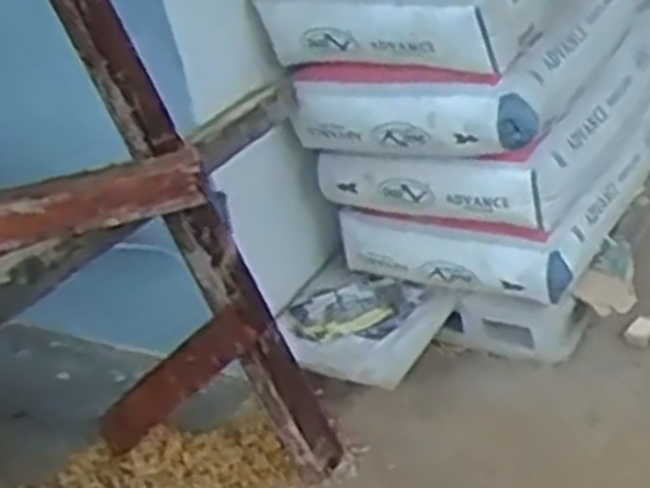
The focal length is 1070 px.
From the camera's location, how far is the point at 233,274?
4.389 ft

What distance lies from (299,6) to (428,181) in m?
0.290

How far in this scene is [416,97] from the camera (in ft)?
4.524

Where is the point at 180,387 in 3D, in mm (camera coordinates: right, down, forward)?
(-183, 182, 1369)

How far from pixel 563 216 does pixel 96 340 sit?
2.583ft

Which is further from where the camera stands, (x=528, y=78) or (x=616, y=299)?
(x=616, y=299)

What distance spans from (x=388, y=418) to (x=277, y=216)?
1.098 feet

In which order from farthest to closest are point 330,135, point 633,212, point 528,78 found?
point 633,212, point 330,135, point 528,78

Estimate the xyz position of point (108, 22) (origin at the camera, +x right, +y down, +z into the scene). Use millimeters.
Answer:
(-235, -240, 1212)

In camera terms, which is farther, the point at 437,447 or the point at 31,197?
the point at 437,447

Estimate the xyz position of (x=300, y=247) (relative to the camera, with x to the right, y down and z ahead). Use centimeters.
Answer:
(-3.6, 0.6, 164.2)

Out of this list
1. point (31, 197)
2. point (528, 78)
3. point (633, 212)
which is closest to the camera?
point (31, 197)

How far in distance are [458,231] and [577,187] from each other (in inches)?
7.13

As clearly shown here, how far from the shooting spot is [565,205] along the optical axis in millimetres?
1483

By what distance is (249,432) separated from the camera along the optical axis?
1.530 meters

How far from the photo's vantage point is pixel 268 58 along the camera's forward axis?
1.457 meters

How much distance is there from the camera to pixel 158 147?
48.27 inches

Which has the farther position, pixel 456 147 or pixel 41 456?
pixel 41 456

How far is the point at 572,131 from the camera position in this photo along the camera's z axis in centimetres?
148.2

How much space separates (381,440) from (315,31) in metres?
0.566

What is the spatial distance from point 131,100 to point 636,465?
776 millimetres

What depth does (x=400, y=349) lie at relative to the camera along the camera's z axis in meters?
1.517

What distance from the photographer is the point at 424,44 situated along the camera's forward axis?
131.5 cm
